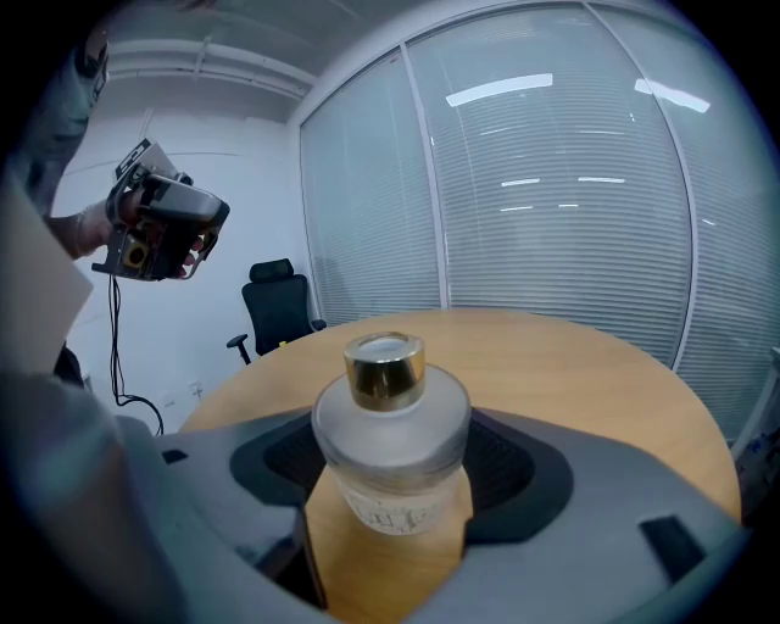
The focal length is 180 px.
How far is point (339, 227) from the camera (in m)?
1.13
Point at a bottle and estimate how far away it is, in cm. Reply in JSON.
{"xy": [391, 423], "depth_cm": 6.3}
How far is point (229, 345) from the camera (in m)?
0.86
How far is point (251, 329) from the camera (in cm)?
127.5
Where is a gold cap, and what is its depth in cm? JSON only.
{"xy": [385, 365], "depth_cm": 6.1}
